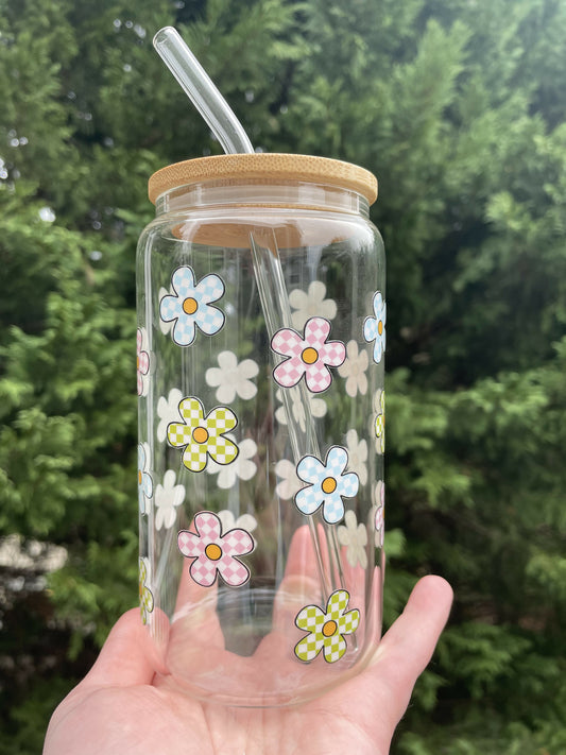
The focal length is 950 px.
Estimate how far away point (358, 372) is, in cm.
27.8
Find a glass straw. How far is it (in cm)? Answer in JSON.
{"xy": [259, 252], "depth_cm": 27.3}
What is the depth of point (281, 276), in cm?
27.6
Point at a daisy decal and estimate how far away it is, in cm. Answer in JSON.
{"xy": [192, 306], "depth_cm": 26.7}
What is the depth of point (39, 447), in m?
0.366
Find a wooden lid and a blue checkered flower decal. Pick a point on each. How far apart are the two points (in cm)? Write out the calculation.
Wooden lid: at (264, 173), depth ~ 24.7 cm
Blue checkered flower decal: at (326, 484), depth ~ 26.8 cm
Gap across the image ~ 8.5 cm
Depth gap = 26.8 - 24.7 = 2.1 cm
Distance = sqrt(gap across the image**2 + depth gap**2) = sqrt(8.5**2 + 2.1**2) = 8.8 cm
